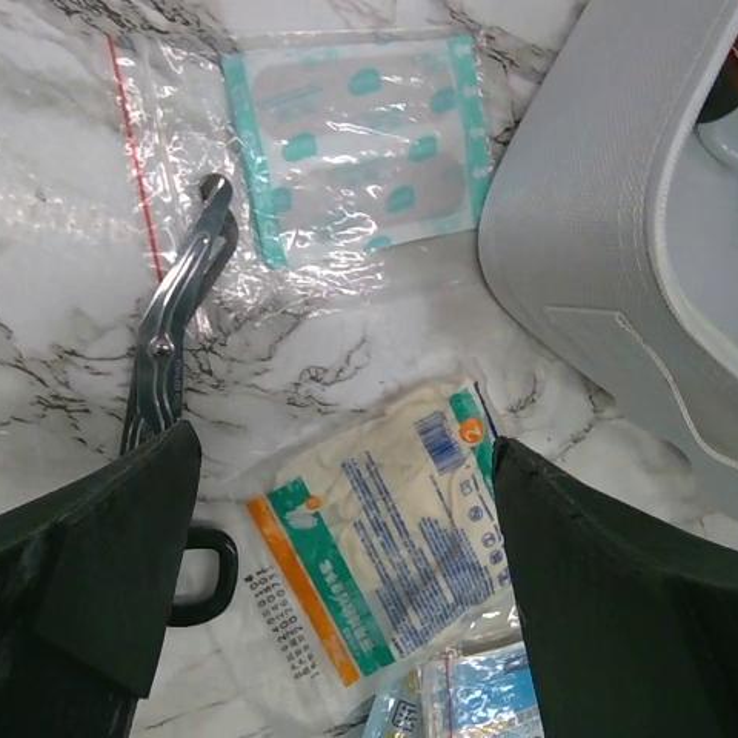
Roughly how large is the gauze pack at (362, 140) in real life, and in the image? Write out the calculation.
Physical size ≈ 6.6 cm
Endpoints: (346, 44), (380, 248)
Size in pixels = √((380 - 346)² + (248 - 44)²) = 207 px
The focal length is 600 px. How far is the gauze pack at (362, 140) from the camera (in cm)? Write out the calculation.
Distance = focal length × physical size / size in pixels = 600 × 6.6 / 207 = 19.1 cm
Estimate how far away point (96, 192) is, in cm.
17.5
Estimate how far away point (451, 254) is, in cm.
22.1
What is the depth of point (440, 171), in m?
0.212
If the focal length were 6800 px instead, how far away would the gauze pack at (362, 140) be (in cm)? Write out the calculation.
Distance = focal length × physical size / size in pixels = 6800 × 6.6 / 207 = 216.8 cm
